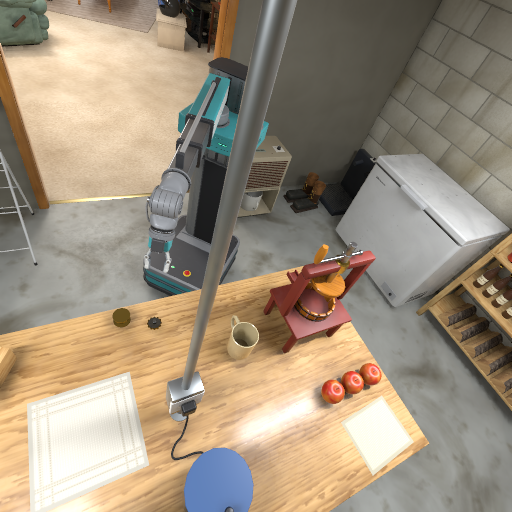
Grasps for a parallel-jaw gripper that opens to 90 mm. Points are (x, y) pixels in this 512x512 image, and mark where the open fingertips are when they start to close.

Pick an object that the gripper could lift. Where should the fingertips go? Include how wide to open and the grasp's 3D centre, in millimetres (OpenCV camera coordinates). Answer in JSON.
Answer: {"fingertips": [[109, 321], [133, 317]], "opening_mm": 73, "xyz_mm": [-447, 211, 1052]}

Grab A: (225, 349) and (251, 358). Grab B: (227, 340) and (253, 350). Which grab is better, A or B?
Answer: B

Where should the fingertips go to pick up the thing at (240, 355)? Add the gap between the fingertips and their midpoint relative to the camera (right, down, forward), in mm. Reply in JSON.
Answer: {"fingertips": [[227, 338], [250, 354]], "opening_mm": 90, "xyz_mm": [-54, 290, 1016]}

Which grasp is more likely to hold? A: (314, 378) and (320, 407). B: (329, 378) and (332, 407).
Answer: B

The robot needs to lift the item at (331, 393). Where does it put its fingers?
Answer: [[323, 380], [341, 405]]

